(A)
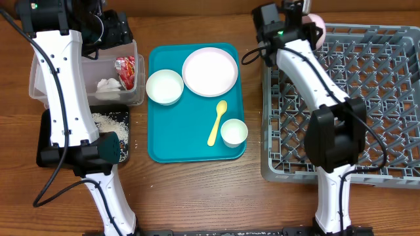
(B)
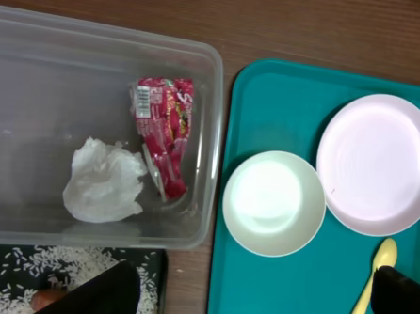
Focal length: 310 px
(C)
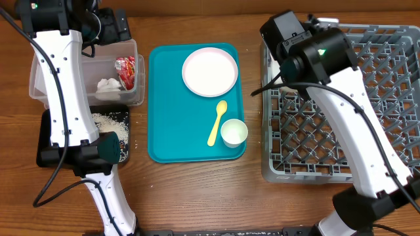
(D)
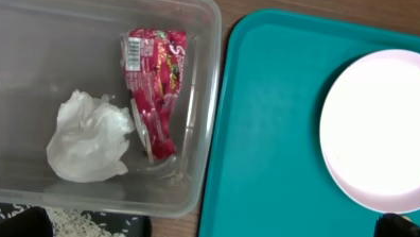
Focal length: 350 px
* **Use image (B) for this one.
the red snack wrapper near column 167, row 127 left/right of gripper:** Left.
